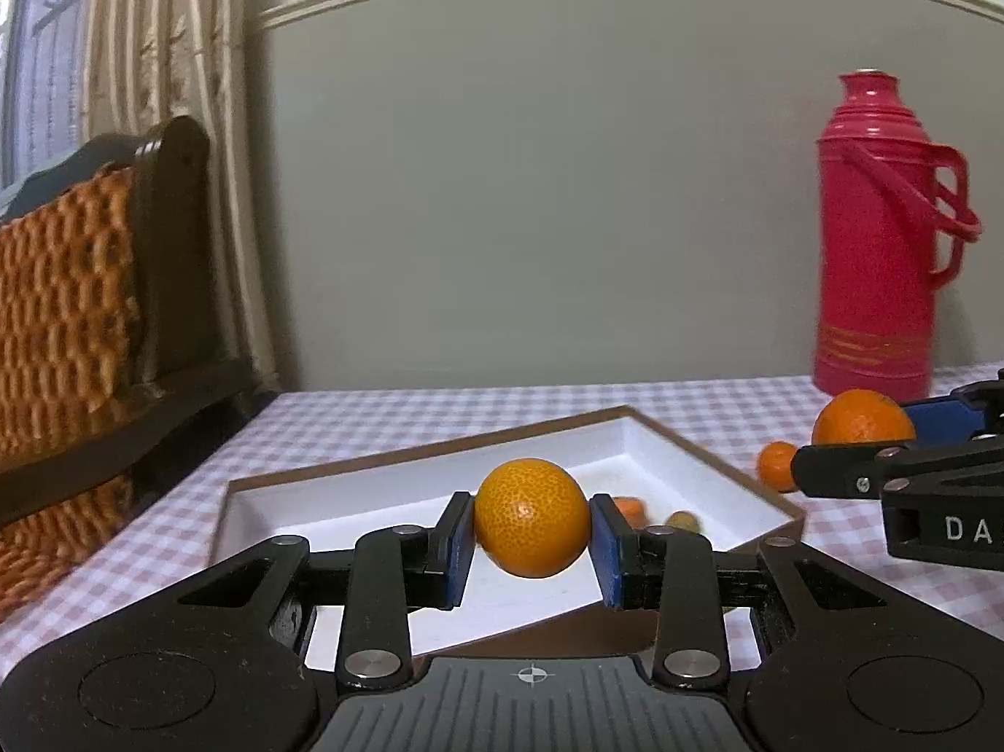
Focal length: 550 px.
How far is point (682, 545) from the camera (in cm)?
9.8
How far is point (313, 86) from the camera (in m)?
0.62
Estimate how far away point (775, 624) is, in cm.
7.5
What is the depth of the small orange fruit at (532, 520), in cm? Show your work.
True span ≈ 3.2 cm
Opposite edges: (532, 458), (532, 577)
Span in pixels = 577 − 458 = 119 px
Depth = focal length × true span ÷ span in pixels = 550 × 3.2 ÷ 119 = 14.8 cm
